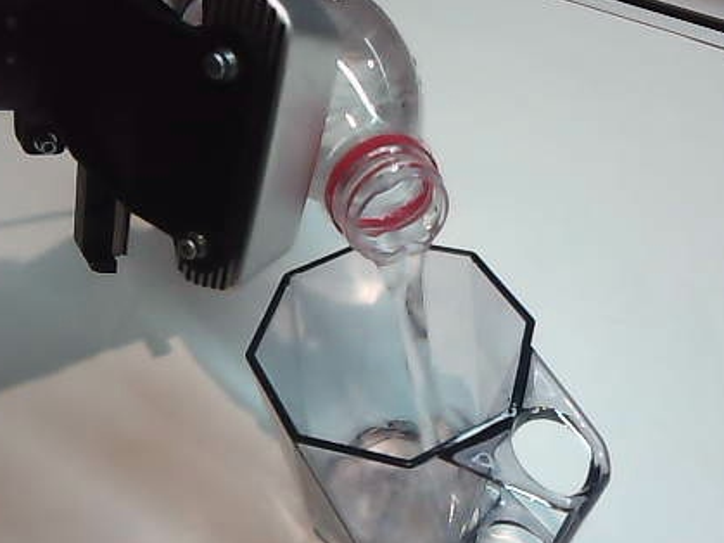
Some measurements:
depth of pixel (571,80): 47 cm
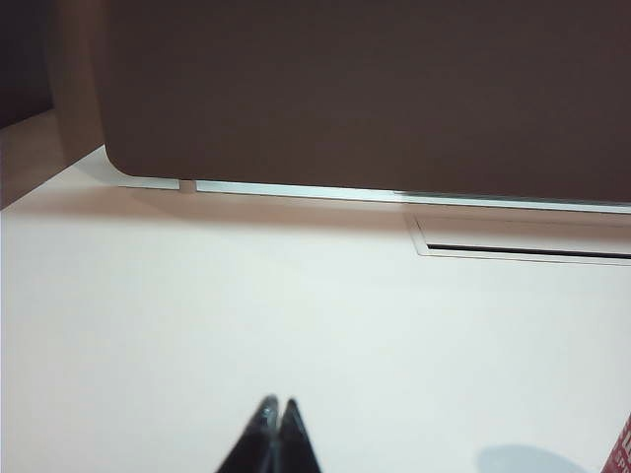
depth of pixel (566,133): 57 cm
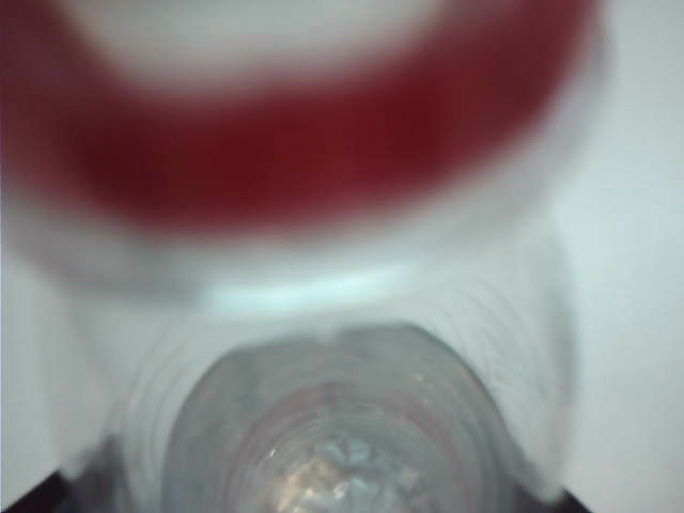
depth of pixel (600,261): 26 cm
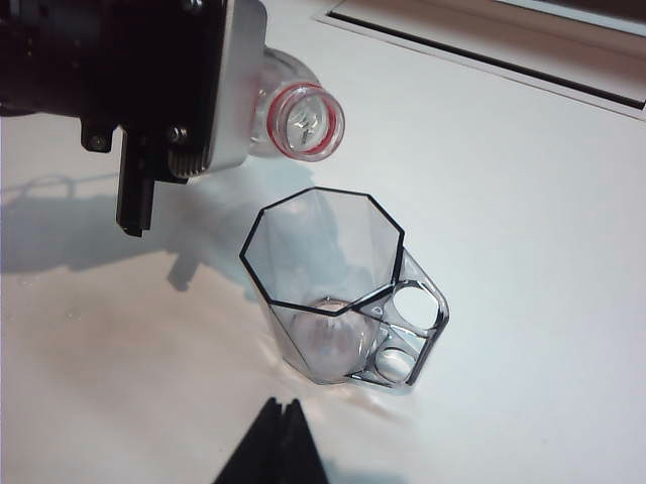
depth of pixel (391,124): 44 cm
